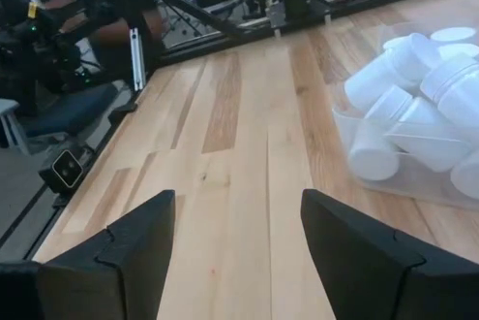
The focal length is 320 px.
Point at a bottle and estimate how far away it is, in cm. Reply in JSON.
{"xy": [417, 129], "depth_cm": 24.2}
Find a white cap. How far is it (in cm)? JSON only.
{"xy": [438, 77], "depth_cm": 23.2}
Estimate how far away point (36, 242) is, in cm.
37.8
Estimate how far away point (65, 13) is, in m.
0.792
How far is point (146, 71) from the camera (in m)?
0.775
